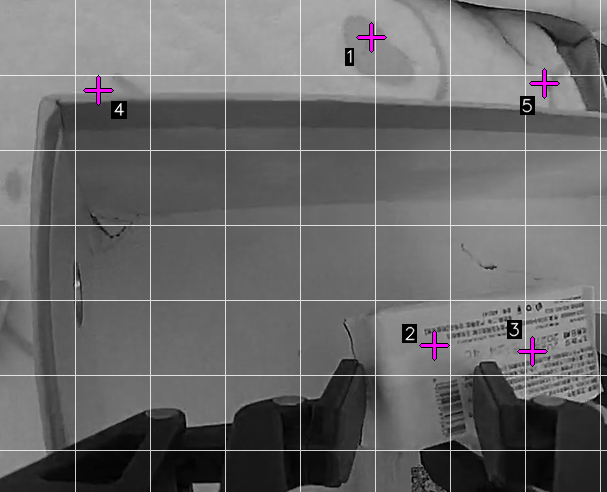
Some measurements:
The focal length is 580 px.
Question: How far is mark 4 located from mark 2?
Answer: 0.152 metres

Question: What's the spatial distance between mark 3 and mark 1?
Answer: 0.155 metres

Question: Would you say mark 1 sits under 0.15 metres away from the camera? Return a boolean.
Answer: False

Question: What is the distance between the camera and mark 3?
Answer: 0.159 metres

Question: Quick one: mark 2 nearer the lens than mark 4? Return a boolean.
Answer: True

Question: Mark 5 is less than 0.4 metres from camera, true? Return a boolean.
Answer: True

